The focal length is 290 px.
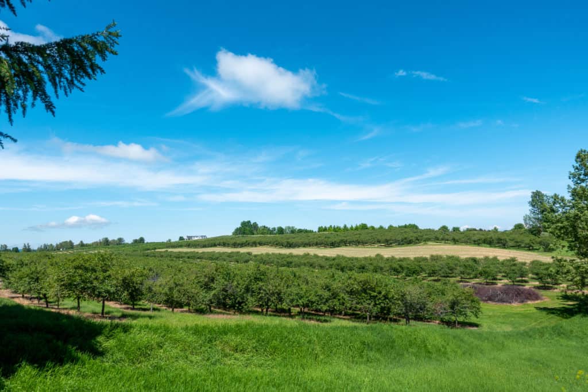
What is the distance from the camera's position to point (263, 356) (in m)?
13.6

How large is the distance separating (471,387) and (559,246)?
36055mm

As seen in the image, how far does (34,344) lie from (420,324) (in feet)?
164

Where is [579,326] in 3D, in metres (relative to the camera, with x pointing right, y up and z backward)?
(27.82, -12.78, -28.75)

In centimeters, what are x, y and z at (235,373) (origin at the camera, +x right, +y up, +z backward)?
(-200, -611, -1011)

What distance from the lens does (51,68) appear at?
6.73 m

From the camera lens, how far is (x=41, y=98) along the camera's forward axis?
6.70 meters

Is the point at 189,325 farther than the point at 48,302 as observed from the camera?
No

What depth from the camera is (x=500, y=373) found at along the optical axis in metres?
13.9

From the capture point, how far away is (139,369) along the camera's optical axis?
9.71 meters

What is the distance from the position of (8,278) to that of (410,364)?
7751cm

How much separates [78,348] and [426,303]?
170 feet

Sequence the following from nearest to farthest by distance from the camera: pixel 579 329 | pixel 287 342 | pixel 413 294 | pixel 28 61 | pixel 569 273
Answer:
1. pixel 28 61
2. pixel 287 342
3. pixel 579 329
4. pixel 569 273
5. pixel 413 294

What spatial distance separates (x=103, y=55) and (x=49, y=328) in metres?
10.5

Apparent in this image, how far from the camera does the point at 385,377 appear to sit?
11961mm

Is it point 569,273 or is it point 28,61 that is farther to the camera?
point 569,273

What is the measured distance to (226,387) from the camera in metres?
8.90

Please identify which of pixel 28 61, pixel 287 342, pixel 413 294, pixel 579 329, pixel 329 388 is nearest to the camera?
pixel 28 61

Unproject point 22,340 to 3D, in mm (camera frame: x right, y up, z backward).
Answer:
(-8598, -4567, -9336)

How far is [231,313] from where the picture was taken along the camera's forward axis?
54.2 m

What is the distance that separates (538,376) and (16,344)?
2163cm

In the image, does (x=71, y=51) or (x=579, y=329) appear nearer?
(x=71, y=51)

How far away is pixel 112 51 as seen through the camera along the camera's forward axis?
7246mm
